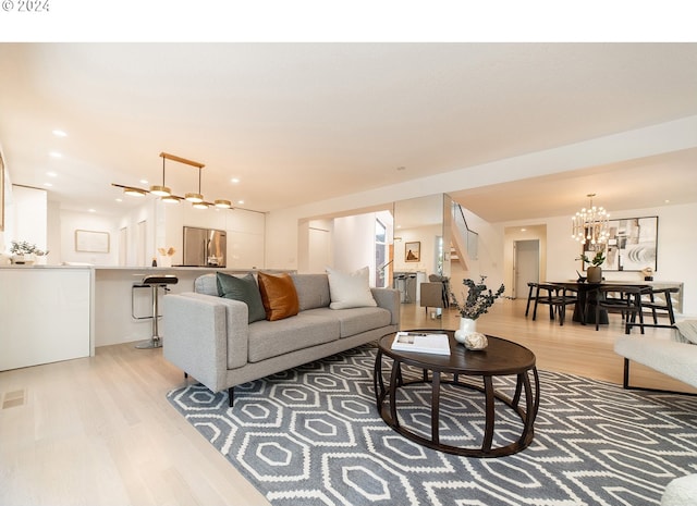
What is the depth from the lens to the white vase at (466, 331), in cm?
184.3
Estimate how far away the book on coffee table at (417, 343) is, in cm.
177.1
